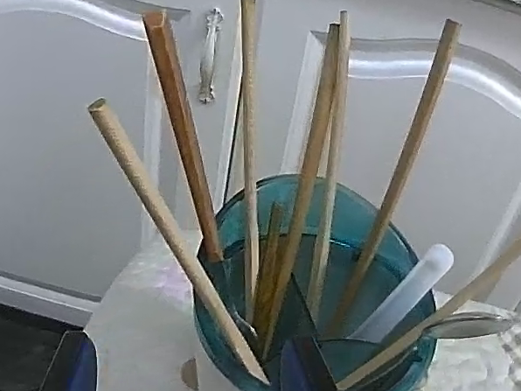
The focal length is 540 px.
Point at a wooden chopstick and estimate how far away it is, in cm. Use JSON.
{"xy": [156, 23], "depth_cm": 20.1}
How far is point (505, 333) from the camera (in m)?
0.38
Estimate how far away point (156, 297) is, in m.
0.39
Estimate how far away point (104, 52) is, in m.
0.56
